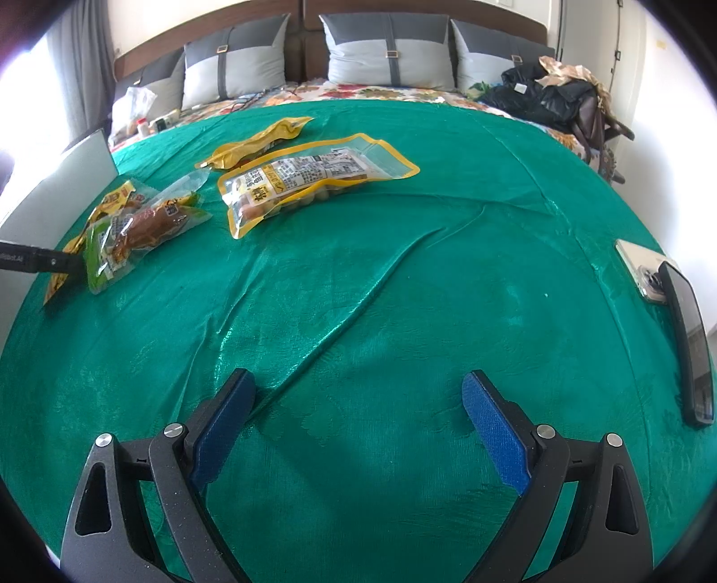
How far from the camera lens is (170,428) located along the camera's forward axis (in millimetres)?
67

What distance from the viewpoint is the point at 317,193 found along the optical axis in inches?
7.41

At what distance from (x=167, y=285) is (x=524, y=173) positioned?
1.152 feet

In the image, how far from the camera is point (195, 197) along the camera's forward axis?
19.2 centimetres

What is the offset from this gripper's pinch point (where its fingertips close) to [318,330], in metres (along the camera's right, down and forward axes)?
(-0.019, -0.020, 0.004)

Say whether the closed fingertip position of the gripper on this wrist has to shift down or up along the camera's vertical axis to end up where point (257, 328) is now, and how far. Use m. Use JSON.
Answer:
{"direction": "up", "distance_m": 0.021}

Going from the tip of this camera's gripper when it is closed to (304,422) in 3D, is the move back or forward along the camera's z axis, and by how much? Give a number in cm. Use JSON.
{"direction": "back", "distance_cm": 2.3}

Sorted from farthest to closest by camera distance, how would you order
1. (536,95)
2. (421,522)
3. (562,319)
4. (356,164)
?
(536,95) → (356,164) → (562,319) → (421,522)

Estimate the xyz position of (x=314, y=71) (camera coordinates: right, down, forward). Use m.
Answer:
(-0.190, -1.068, 0.985)

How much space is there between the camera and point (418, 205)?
7.66 inches

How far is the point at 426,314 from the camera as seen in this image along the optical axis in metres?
0.137

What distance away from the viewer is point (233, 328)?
134 millimetres

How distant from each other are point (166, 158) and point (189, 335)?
0.368 metres

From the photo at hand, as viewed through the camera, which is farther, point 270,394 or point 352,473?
point 270,394

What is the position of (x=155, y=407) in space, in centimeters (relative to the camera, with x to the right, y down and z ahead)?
(-10.1, 5.6, 10.5)

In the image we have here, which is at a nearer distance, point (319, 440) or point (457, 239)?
point (319, 440)

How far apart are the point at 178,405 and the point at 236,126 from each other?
0.442 metres

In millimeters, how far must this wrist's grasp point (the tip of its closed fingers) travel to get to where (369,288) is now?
45

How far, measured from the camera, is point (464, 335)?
129 millimetres

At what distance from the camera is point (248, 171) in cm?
20.2

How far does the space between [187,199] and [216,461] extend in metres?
0.199

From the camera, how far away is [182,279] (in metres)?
0.157

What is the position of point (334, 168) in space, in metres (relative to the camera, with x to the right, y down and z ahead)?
(-0.015, -0.095, 0.190)

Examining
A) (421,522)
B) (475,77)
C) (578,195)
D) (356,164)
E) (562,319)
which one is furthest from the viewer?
(475,77)

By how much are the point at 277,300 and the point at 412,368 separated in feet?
0.257

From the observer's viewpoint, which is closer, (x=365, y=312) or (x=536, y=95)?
(x=365, y=312)

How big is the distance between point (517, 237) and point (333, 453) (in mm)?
183
